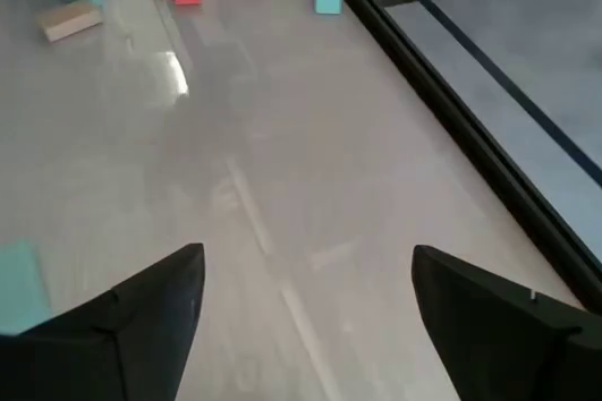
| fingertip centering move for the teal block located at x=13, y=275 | Left: 7.5 inches and down: 3.2 inches. |
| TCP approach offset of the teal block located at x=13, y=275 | 4.9 inches. |
